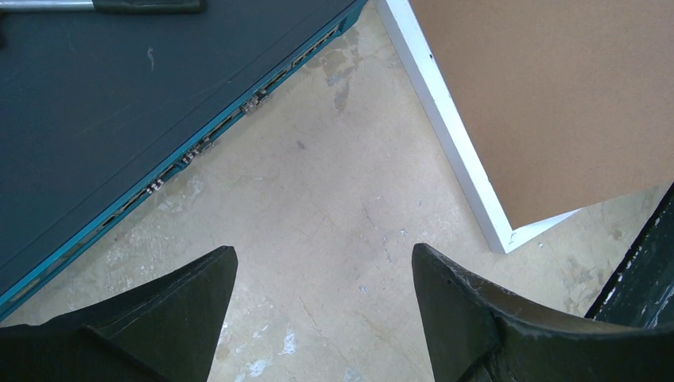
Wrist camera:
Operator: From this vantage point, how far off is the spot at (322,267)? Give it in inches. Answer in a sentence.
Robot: The depth of the spot at (322,267) is 13.3 inches.
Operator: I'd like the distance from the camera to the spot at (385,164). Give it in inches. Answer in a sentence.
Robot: The depth of the spot at (385,164) is 14.0 inches.
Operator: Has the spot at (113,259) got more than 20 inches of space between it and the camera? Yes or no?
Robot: no
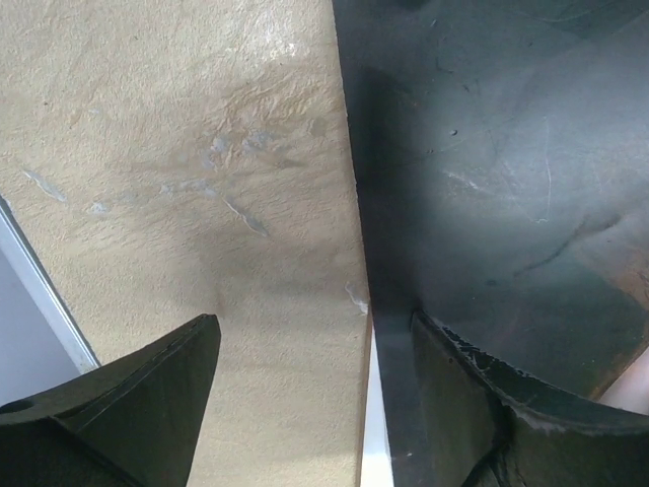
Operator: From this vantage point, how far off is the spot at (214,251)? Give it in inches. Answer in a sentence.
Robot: The depth of the spot at (214,251) is 5.7 inches.
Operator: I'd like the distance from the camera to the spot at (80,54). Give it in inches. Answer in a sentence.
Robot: The depth of the spot at (80,54) is 4.7 inches.
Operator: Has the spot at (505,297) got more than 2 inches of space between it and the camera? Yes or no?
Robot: yes
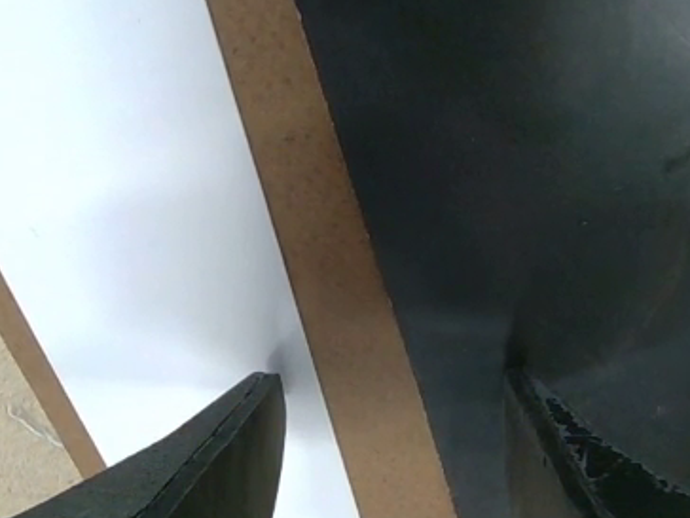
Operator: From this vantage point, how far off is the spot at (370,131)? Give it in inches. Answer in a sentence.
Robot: The depth of the spot at (370,131) is 4.8 inches.
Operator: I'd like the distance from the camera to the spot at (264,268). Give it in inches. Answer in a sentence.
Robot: The depth of the spot at (264,268) is 5.6 inches.
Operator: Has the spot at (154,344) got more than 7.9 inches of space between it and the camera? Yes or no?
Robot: no
